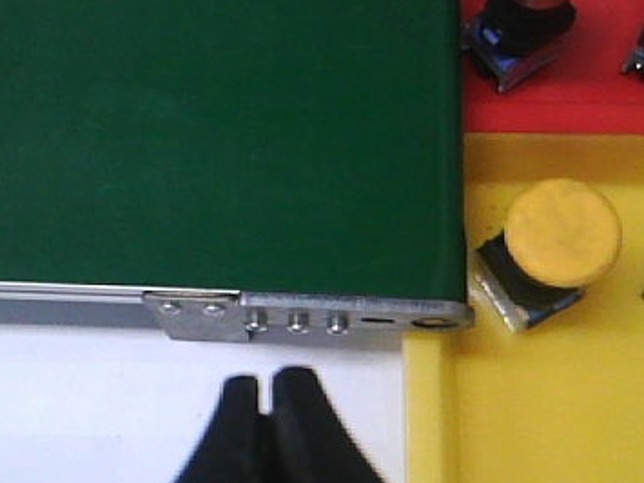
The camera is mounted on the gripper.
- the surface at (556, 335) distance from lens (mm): 371
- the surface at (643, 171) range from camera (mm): 383
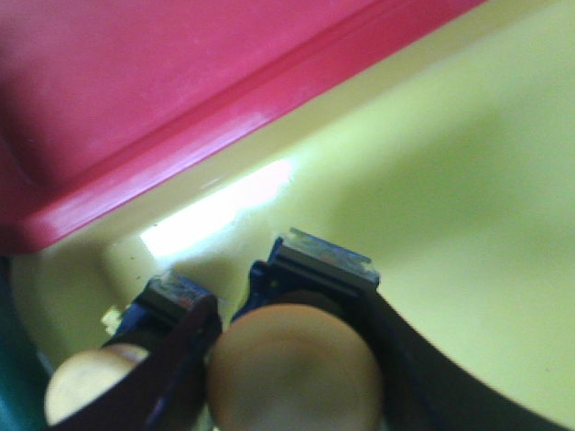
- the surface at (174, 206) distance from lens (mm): 206
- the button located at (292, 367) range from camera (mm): 85
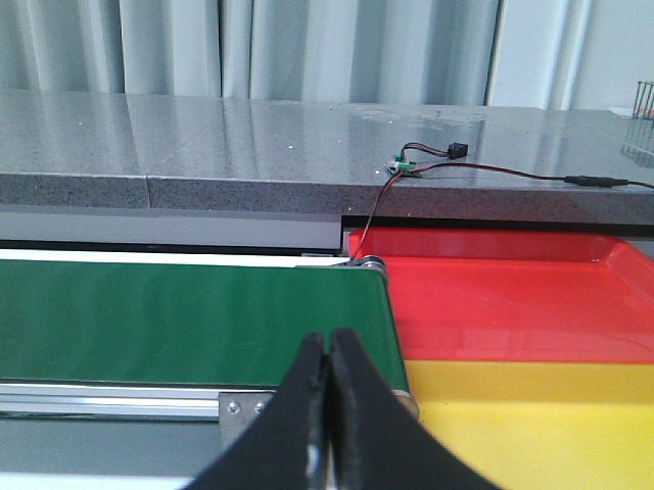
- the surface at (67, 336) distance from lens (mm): 330
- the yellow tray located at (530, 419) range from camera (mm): 362
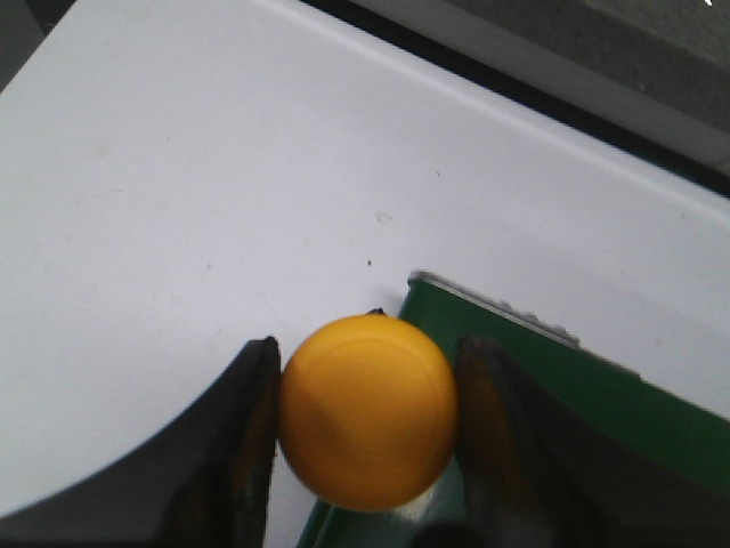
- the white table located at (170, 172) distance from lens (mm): 321
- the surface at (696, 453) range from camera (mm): 246
